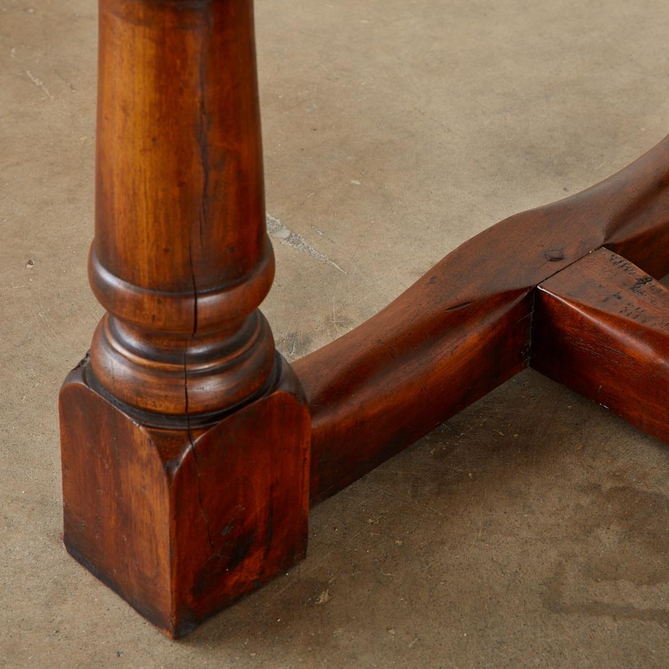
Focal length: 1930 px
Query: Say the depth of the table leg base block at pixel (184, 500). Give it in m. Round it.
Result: Roughly 1.07 m.
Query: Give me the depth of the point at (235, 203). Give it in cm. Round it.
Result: I'd say 101 cm.
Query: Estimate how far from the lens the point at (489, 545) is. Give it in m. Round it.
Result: The camera is 1.20 m from the point at (489, 545).
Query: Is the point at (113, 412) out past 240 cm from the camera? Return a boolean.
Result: False
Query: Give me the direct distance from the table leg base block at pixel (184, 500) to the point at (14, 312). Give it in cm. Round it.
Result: The distance is about 34 cm.
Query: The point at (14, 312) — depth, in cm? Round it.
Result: Looks like 136 cm.
